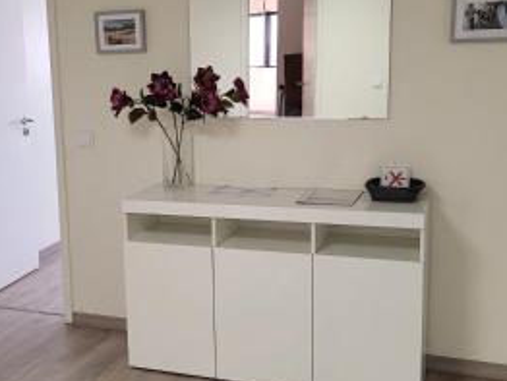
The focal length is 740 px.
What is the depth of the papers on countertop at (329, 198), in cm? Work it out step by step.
Endpoints: (298, 198), (358, 200)
Physical size ≈ 26.9 cm
Size in pixels = √((358 − 298)² + (200 − 198)²) = 60 px
Depth = focal length × physical size / size in pixels = 740 × 26.9 / 60 = 331.8 cm
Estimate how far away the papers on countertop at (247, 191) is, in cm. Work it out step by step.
Endpoints: (212, 189), (274, 193)
Physical size ≈ 29.5 cm
Size in pixels = √((274 − 212)² + (193 − 189)²) = 62 px
Depth = focal length × physical size / size in pixels = 740 × 29.5 / 62 = 352.1 cm
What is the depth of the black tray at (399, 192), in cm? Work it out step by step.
Endpoints: (364, 187), (425, 187)
Physical size ≈ 25.7 cm
Size in pixels = 425 − 364 = 61 px
Depth = focal length × physical size / size in pixels = 740 × 25.7 / 61 = 311.8 cm
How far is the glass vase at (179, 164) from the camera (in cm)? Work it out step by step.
Endpoints: (177, 136), (180, 187)
Physical size ≈ 25.5 cm
Size in pixels = √((180 − 177)² + (187 − 136)²) = 51 px
Depth = focal length × physical size / size in pixels = 740 × 25.5 / 51 = 370.0 cm
